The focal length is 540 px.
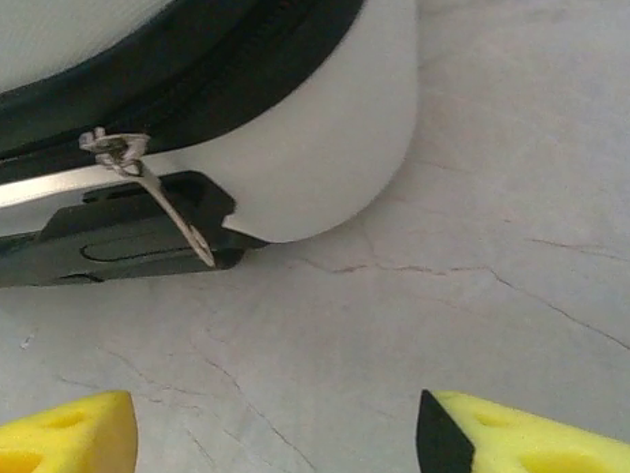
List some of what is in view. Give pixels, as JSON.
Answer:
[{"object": "zipper band", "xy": [250, 52]}]

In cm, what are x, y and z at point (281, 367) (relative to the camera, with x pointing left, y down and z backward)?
(1.2, 4.5, -18.6)

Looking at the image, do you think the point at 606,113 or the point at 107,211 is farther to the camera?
the point at 606,113

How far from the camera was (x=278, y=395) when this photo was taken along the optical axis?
18.1cm

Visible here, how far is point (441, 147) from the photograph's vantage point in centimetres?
20.1

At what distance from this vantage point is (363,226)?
0.652 feet

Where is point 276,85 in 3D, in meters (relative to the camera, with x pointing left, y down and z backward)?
(0.008, -0.033, -0.115)

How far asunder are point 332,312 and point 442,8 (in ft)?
0.466

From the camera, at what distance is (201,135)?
119mm

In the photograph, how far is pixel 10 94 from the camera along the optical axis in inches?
4.12

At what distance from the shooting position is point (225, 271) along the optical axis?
0.214 meters

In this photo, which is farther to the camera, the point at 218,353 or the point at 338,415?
the point at 218,353

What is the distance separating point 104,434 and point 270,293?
0.126 meters

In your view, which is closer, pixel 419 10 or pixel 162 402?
pixel 162 402

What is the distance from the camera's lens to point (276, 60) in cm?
11.0

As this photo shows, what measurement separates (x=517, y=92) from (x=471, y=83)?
18mm

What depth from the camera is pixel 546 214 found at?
0.175m

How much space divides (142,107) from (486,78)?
146mm
